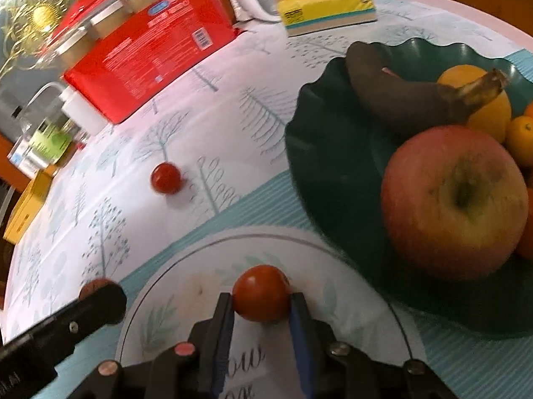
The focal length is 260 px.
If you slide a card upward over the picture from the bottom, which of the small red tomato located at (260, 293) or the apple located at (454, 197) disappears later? the apple
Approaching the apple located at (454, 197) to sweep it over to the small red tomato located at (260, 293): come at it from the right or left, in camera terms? right
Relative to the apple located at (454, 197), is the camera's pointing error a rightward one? no
